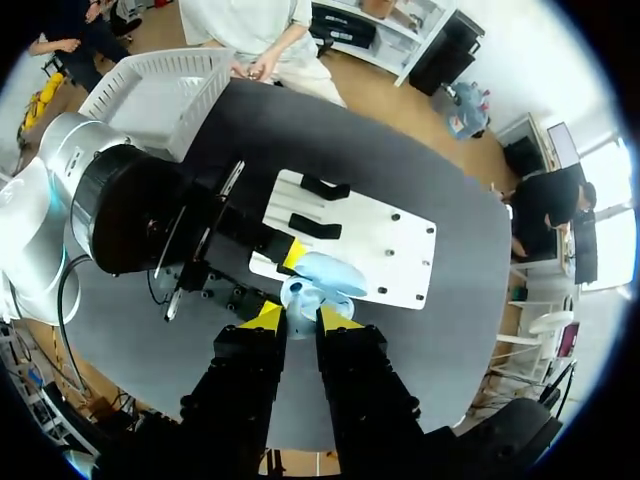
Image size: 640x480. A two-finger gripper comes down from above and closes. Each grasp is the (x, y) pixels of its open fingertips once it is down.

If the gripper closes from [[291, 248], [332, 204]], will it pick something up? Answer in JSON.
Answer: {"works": false, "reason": "blocked"}

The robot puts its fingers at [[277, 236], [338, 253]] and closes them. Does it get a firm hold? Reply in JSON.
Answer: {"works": false, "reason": "slips"}

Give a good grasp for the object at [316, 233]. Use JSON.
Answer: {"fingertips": [[285, 215], [338, 242]]}

